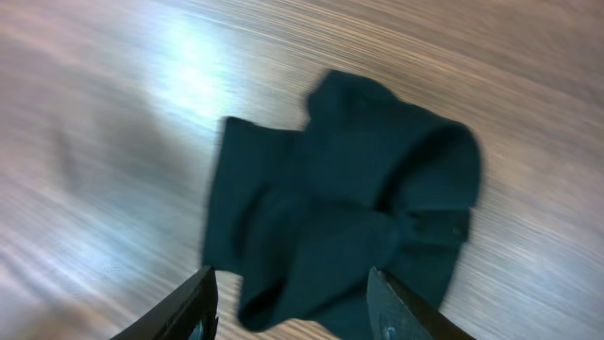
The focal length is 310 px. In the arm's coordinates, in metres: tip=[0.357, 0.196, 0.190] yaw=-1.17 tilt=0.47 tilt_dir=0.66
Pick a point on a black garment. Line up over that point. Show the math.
Black garment: pixel (343, 197)
Spot straight below the gripper: (326, 212)
Gap right in the picture ≈ 0.014 m
Gap up in the picture ≈ 0.013 m
Picture right, in the arm's axes = (cos(yaw), sin(yaw)) = (cos(-1.17), sin(-1.17)) = (0.390, -0.921)
Picture up, in the arm's axes = (-sin(yaw), cos(yaw)) = (0.921, 0.390)
Move = gap right × picture right + gap up × picture up = 0.014 × (0.390, -0.921) + 0.013 × (0.921, 0.390) = (0.017, -0.008) m
Goal = tip + move = (0.357, 0.196) + (0.017, -0.008) = (0.374, 0.188) m
Length of the move = √(0.017² + (-0.008)²) = 0.019 m
Lined up to begin with (within 0.02 m)? 0.019 < 0.02, so yes
